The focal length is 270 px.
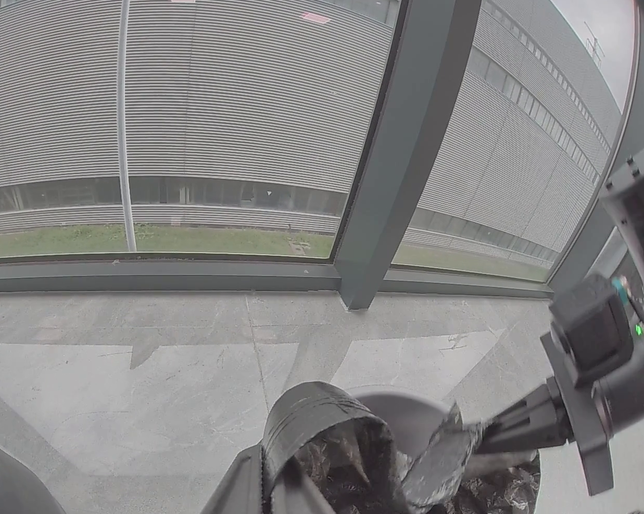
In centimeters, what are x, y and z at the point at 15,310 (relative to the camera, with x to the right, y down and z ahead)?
(-68.3, 8.7, 35.5)

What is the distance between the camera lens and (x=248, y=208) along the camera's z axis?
63.7 cm

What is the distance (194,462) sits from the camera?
282mm

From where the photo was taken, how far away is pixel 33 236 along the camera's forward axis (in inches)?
16.95

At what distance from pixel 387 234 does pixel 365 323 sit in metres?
0.232

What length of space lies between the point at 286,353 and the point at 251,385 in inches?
4.38

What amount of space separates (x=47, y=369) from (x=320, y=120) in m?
0.751

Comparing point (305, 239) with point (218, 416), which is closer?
point (218, 416)

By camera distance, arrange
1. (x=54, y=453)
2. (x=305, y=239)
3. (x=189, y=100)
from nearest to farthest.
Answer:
(x=54, y=453) → (x=189, y=100) → (x=305, y=239)

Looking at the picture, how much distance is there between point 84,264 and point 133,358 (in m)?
0.309

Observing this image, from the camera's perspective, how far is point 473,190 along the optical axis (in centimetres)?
85.2

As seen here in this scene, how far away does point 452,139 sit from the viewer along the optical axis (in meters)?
0.721

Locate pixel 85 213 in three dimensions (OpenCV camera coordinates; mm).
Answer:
(-528, -127, 475)

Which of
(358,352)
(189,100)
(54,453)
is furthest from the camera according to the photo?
(358,352)

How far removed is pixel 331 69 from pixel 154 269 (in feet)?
1.968

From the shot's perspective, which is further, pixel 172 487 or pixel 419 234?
pixel 419 234

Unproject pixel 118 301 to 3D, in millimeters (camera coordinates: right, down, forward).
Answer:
(-456, 87, 495)

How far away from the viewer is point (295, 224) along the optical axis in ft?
2.326

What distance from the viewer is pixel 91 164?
43.5 cm

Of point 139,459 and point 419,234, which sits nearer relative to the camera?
point 139,459

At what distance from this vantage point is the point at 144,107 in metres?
0.433

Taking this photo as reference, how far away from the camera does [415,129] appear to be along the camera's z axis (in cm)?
51.8

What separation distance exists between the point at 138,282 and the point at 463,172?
3.097 ft
